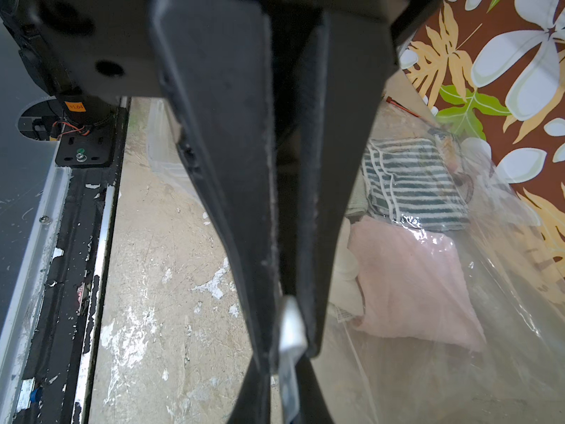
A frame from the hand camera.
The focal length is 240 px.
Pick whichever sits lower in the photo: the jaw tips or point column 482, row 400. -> point column 482, row 400
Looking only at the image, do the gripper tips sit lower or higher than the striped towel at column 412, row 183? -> lower
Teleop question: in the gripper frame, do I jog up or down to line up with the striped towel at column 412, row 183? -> down
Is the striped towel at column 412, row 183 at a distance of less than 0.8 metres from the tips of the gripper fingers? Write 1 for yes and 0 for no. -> 1
